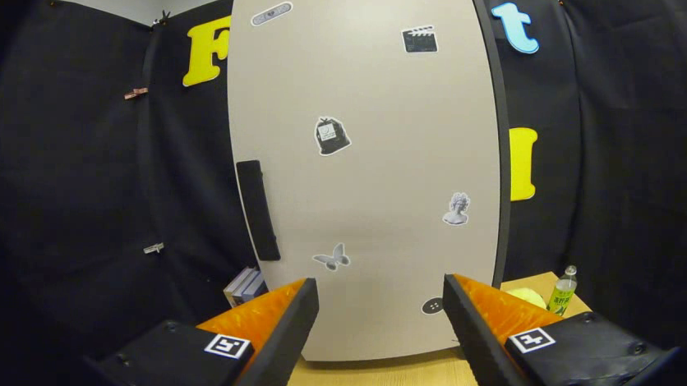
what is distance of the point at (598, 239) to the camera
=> 731mm
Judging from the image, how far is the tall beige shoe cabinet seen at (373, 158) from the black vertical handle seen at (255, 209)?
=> 169mm
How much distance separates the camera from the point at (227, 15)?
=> 708mm
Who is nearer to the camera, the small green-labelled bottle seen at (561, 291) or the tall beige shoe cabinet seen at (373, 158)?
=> The tall beige shoe cabinet
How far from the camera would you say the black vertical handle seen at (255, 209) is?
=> 339mm
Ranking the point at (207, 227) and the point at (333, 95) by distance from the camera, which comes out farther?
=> The point at (207, 227)
